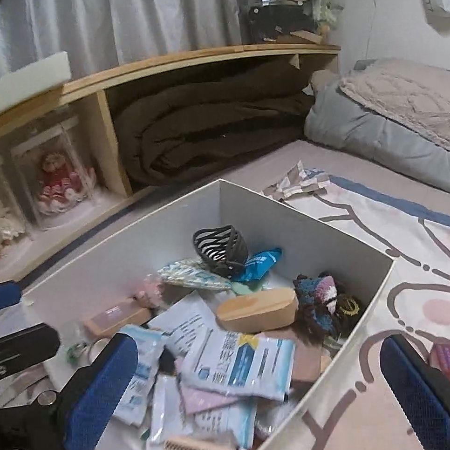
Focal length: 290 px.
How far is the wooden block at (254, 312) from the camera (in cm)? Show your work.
Physical span ~ 8.6 cm
Opposite edges: (216, 320), (298, 304)
Span in the image = sqrt((298 - 216)**2 + (320 - 304)**2) = 84 px
Distance = focal length * physical span / span in the image = 290 * 8.6 / 84 = 29.7 cm
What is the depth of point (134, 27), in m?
0.627
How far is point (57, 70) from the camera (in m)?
0.294
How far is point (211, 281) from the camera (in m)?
0.317
